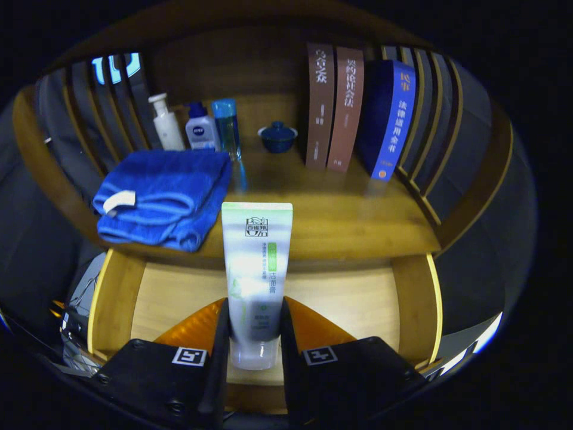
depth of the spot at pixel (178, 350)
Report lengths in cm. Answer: 4.7 cm, roughly.
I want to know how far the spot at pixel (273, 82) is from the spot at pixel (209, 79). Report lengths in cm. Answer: About 12.5 cm, straight-line.
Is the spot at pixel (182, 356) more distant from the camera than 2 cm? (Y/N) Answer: Y
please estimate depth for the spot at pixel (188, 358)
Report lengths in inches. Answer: That's 1.7 in.
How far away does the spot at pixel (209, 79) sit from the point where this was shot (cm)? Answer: About 27.1 cm.
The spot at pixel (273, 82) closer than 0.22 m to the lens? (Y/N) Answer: N
